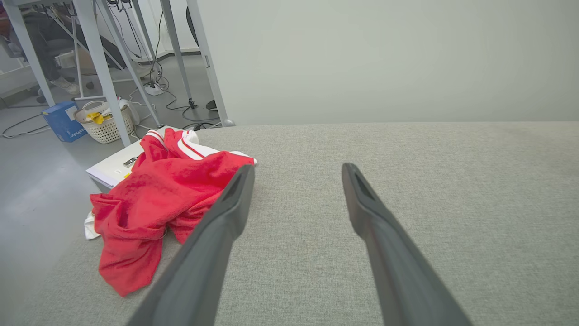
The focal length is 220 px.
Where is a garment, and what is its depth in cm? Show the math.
Pixel: (169, 190)
Edges: (99, 264), (201, 145)
Size in pixels = sqrt((201 - 99)**2 + (264 - 145)**2) = 157 px
Actual size ~ 17.1 cm
Distance = focal length * actual size / size in pixels = 220 * 17.1 / 157 = 24.0 cm
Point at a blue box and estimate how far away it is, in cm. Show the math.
Pixel: (69, 130)
Edges: (56, 104), (74, 140)
Size in pixels = sqrt((74 - 56)**2 + (140 - 104)**2) = 40 px
Actual size ~ 19.4 cm
Distance = focal length * actual size / size in pixels = 220 * 19.4 / 40 = 106.7 cm
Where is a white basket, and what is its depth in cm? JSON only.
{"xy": [103, 131], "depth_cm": 104.4}
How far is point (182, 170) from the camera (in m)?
0.24
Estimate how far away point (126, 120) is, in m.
1.12
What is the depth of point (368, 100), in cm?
60.4
